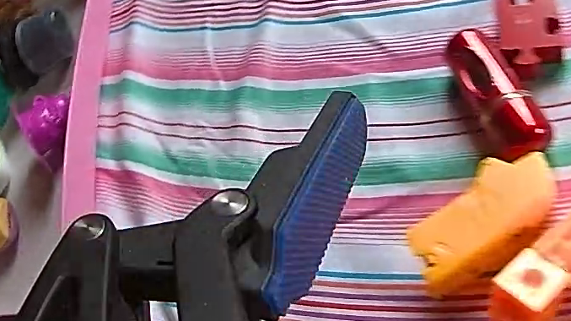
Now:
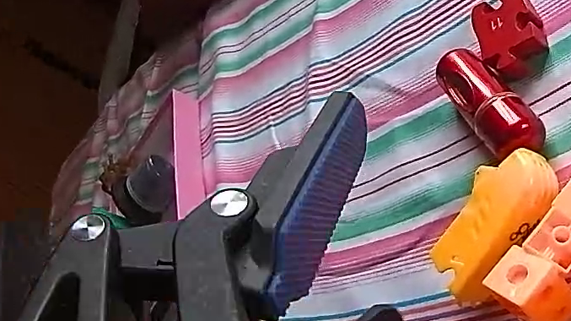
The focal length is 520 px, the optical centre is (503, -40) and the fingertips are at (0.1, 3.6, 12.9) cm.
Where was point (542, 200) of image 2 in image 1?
[547, 207]
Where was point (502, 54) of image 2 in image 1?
[523, 51]
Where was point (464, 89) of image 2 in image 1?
[476, 75]
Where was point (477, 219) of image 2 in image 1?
[477, 212]
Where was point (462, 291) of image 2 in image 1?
[440, 281]
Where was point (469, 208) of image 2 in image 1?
[469, 198]
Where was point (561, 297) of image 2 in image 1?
[557, 308]
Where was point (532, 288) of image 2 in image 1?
[546, 295]
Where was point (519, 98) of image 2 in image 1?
[533, 99]
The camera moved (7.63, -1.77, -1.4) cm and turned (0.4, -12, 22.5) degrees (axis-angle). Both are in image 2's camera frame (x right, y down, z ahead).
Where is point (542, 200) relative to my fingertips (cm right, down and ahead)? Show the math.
In image 1: (547, 207)
Lens distortion: noticeable, but triangulation still works here
Without the rotation = (547, 207) rotated by (-0.4, 12, -22.5) degrees = (758, 167)
Parallax in x = 758 - 542 = 216 px
Pixels from centre = 758 - 503 = 255 px
Depth = (focal length * move right - pixels from centre * move ahead) / parallax = (520 * 7.63 - 255 * (-1.4)) / 216 = (3967.6 - (-357)) / 216 = 4324.6 / 216 = 20.0 cm
Right of the camera ≈ 1.6 cm
Down from the camera ≈ 10.0 cm
From the fingertips = (right, down, depth) - fingertips = (1.6, 10.0, 20.0) - (0.1, 3.6, 12.9) = (1.5, 6.4, 7.1) cm
Between the fingers? no
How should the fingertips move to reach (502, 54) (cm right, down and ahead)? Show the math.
In image 1: (523, 51)
Lens distortion: small
Without the rotation = (523, 51) rotated by (-0.4, 12, -22.5) degrees = (668, 21)
Parallax in x = 668 - 502 = 166 px
Pixels from centre = 668 - 503 = 165 px
Depth = (focal length * move right - pixels from centre * move ahead) / parallax = (520 * 7.63 - 165 * (-1.4)) / 166 = (3967.6 - (-231)) / 166 = 4198.6 / 166 = 25.3 cm
Right of the camera = (x - centre x) * depth / focal length = (502 - 503) * 25.3 / 520 = 0.0 cm
Down from the camera = (y - centre y) * depth / focal length = (54 - (-40)) * 25.3 / 520 = 4.6 cm
From the fingertips = (right, down, depth) - fingertips = (0.0, 4.6, 25.3) - (0.1, 3.6, 12.9) = (-0.1, 1.0, 12.4) cm
Between the fingers? no
